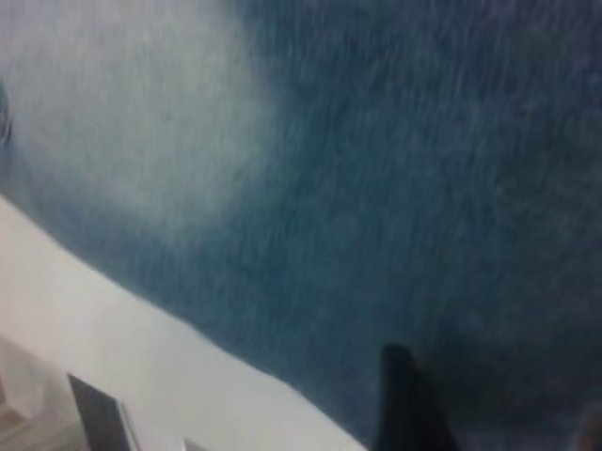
What's the depth to the spot at (220, 412)?
A. 30cm B. 47cm C. 72cm D. 20cm
=> D.
